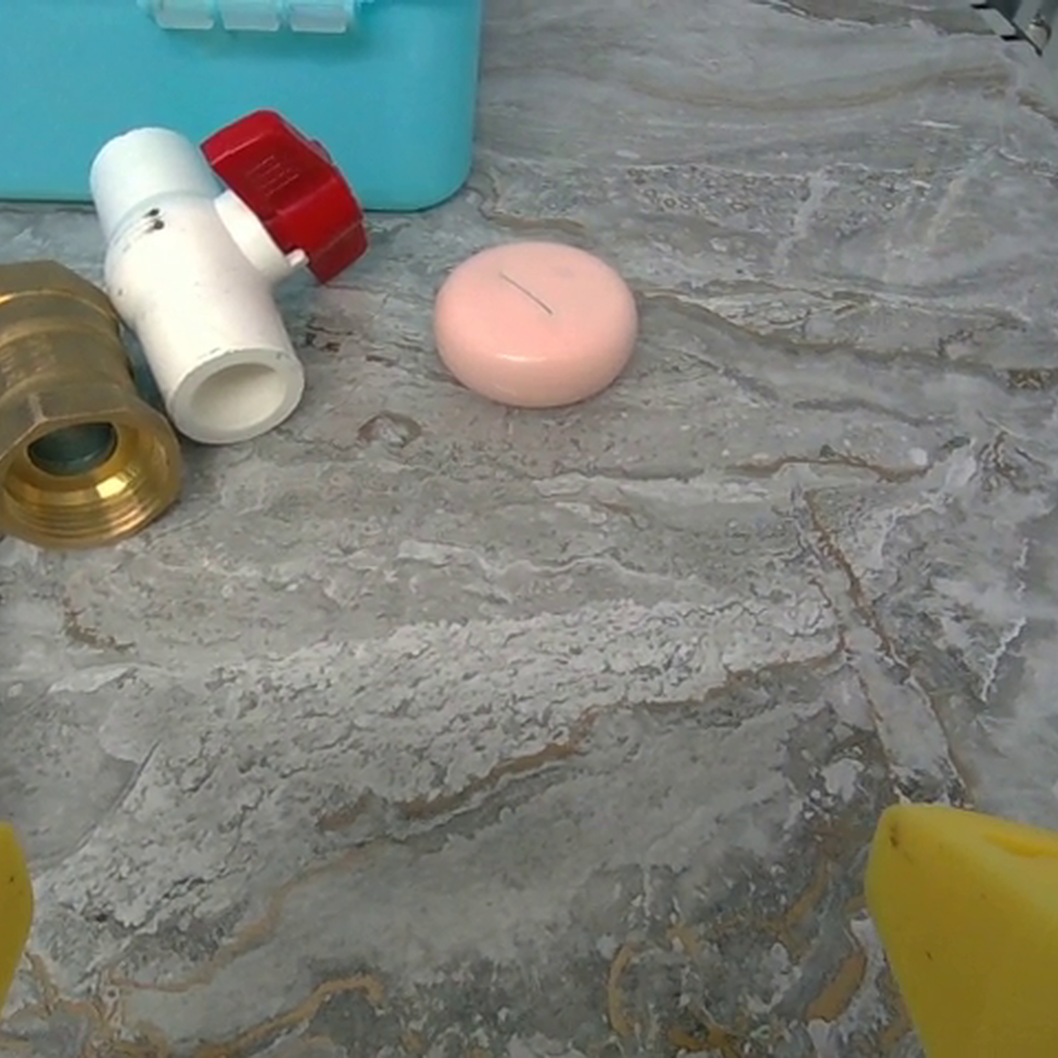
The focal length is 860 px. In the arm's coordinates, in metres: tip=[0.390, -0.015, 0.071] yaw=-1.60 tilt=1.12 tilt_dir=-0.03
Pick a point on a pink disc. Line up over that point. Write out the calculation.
Pink disc: pixel (536, 322)
Spot straight below the gripper: (451, 970)
Offset right in the image ≈ 0.023 m
Offset up in the image ≈ 0.132 m
Image right, in the arm's axes = (cos(yaw), sin(yaw)) = (cos(-1.60), sin(-1.60)) = (-0.029, -1.000)
Image up, in the arm's axes = (-sin(yaw), cos(yaw)) = (1.000, -0.029)
Move = offset right × image right + offset up × image up = 0.023 × (-0.029, -1.000) + 0.132 × (1.000, -0.029) = (0.131, -0.027) m
Target = tip + move = (0.390, -0.015) + (0.131, -0.027) = (0.521, -0.042) m
Length of the move = √(0.131² + (-0.027)²) = 0.134 m
Lined up before the move (within 0.02 m)? 0.134 ≥ 0.02, so no
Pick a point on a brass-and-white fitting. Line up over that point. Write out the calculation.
Brass-and-white fitting: pixel (111, 333)
Spot straight below the gripper: (451, 970)
Offset right in the image ≈ -0.072 m
Offset up in the image ≈ 0.121 m
Image right, in the arm's axes = (cos(yaw), sin(yaw)) = (cos(-1.60), sin(-1.60)) = (-0.029, -1.000)
Image up, in the arm's axes = (-sin(yaw), cos(yaw)) = (1.000, -0.029)
Move = offset right × image right + offset up × image up = -0.072 × (-0.029, -1.000) + 0.121 × (1.000, -0.029) = (0.123, 0.068) m
Target = tip + move = (0.390, -0.015) + (0.123, 0.068) = (0.513, 0.053) m
Length of the move = √(0.123² + 0.068²) = 0.141 m
Lined up before the move (within 0.02 m)? 0.141 ≥ 0.02, so no
